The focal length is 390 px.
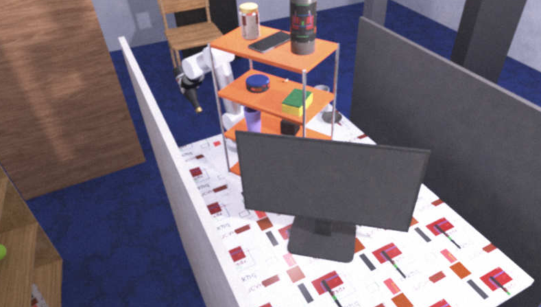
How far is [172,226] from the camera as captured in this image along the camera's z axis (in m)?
2.247

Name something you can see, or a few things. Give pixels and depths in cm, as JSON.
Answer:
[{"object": "bowl", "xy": [328, 117], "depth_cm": 184.0}, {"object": "can", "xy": [257, 83], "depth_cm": 131.5}, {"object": "jar", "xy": [249, 21], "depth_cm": 119.1}, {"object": "monitor", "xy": [330, 188], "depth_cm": 114.6}]

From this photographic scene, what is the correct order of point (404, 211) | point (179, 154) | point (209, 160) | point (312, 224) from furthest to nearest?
point (209, 160)
point (312, 224)
point (404, 211)
point (179, 154)

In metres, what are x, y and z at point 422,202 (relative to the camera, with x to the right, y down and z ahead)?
(0.556, 0.181, 1.407)

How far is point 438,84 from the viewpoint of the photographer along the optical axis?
1.469 meters

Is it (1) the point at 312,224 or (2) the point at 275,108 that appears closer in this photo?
(2) the point at 275,108

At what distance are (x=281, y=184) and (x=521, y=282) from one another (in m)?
0.775

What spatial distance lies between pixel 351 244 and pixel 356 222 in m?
0.099

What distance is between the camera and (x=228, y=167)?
61.75 inches

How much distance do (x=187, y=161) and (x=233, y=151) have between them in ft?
0.656

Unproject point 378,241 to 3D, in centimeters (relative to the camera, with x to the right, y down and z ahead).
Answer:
(36.0, 29.4, 128.7)

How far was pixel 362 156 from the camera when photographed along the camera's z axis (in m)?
1.041

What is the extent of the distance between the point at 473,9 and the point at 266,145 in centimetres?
161.7

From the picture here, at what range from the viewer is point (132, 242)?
2.174 meters

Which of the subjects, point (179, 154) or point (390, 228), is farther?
point (390, 228)

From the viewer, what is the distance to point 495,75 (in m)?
2.408

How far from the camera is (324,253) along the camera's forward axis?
125.1cm

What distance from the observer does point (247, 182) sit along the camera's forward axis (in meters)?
1.212
